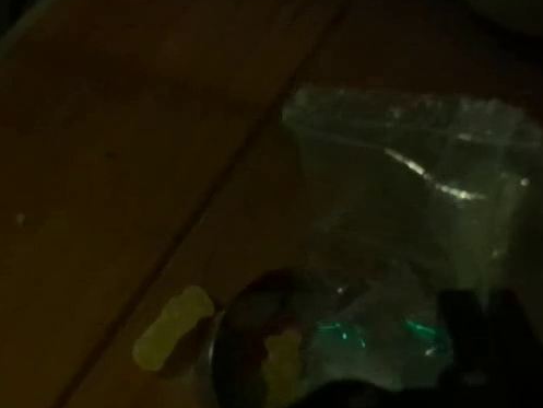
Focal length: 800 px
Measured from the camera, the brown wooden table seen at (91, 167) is 10.6 inches away.
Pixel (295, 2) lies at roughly 12.5 inches from the camera.
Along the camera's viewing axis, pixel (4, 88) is 10.6 inches out.
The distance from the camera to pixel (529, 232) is 6.7 inches.
